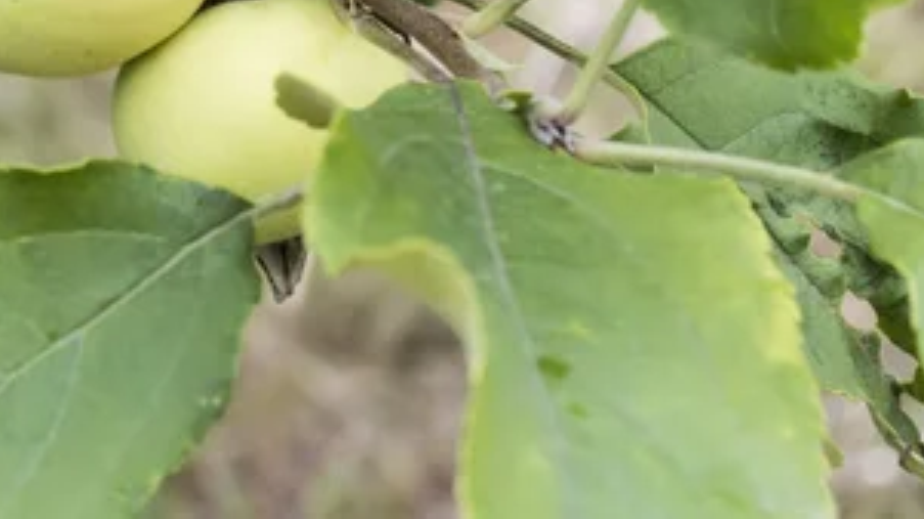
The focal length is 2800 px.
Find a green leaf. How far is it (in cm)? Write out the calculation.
Location: (790, 219)
Endpoints: (689, 41), (919, 437)
Apparent size = sqrt((919 - 689)^2 + (437 - 41)^2) = 458 px
Physical size: about 7.1 cm
Distance from the camera = focal length * physical size / apparent size = 2800 * 7.1 / 458 = 43.4 cm
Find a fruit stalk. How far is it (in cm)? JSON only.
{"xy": [406, 19], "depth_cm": 41.4}
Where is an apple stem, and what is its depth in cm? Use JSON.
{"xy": [511, 23], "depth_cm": 42.4}
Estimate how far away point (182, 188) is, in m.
0.391
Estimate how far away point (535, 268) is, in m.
0.355
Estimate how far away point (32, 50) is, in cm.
40.3
